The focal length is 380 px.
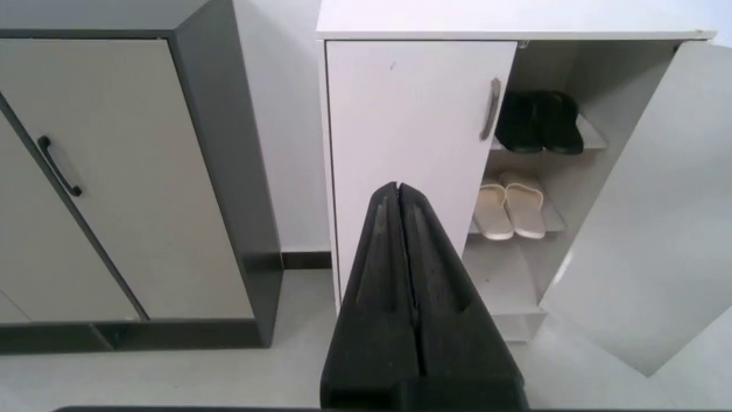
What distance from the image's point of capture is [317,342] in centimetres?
99.6

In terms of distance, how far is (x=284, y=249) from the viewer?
3.717 ft

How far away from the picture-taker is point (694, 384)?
3.079 feet

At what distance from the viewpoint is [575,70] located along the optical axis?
0.79 m

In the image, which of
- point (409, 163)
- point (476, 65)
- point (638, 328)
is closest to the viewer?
point (476, 65)

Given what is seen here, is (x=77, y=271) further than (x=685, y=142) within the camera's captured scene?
Yes

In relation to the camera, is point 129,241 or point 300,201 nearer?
point 129,241

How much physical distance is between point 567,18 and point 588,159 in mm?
303

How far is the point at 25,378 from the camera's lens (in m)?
0.92

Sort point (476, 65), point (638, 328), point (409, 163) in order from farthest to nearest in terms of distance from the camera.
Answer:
point (638, 328), point (409, 163), point (476, 65)

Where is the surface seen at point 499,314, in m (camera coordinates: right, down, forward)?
(0.316, 0.258, 0.899)

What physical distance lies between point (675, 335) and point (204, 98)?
3.039 ft

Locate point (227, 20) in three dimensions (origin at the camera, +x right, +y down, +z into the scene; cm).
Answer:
(-24.5, -32.9, 68.0)

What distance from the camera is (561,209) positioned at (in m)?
0.83

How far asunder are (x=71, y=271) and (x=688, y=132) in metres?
1.10

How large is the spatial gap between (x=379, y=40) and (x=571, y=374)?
3.046 ft

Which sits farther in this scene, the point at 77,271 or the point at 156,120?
the point at 77,271

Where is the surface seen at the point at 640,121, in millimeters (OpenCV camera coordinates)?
(433, -132, 598)

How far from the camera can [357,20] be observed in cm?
52.1

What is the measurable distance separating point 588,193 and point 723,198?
7.73 inches

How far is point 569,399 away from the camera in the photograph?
2.949 ft

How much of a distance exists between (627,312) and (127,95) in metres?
0.95

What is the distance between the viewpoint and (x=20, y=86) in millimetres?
514
